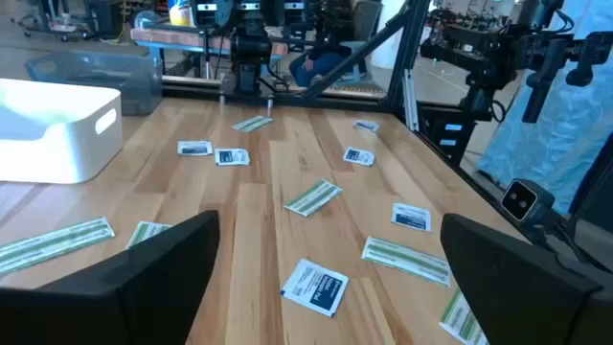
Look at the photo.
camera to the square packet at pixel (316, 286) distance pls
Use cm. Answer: 28.5cm
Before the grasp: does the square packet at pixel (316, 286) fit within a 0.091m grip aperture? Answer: yes
